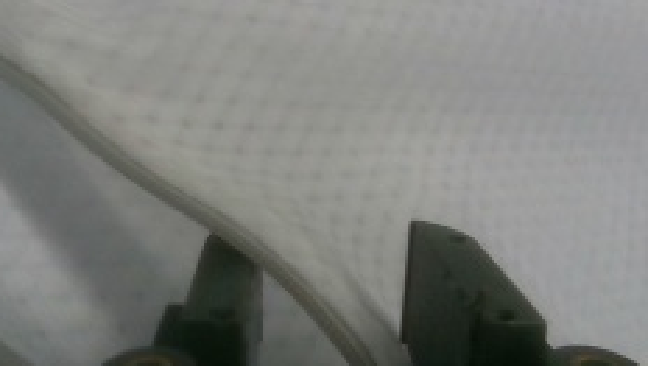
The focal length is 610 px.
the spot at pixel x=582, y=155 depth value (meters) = 0.194
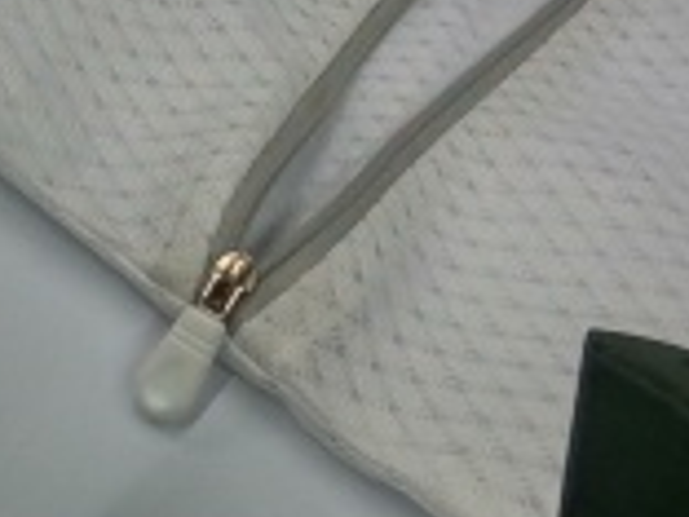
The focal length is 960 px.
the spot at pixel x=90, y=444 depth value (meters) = 0.159
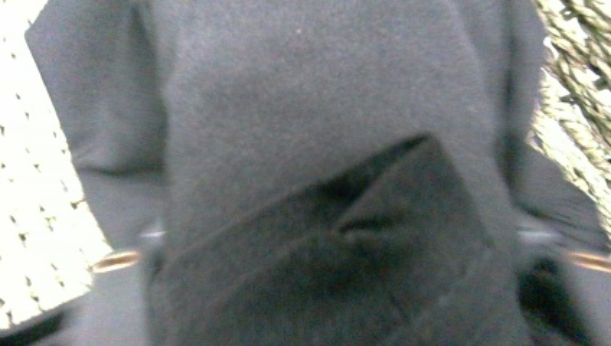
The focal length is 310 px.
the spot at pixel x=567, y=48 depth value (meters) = 0.128
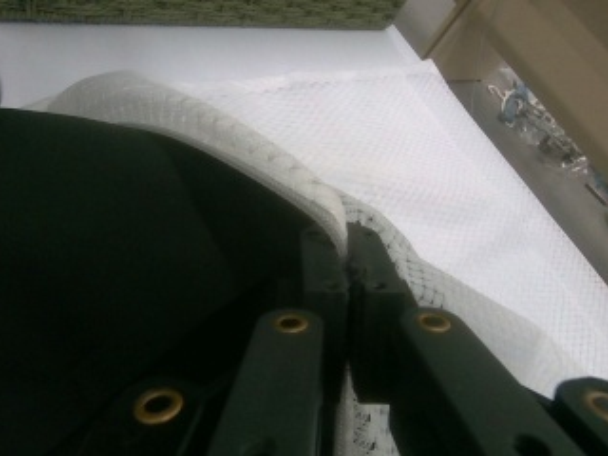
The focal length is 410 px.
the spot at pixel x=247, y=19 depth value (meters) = 0.344
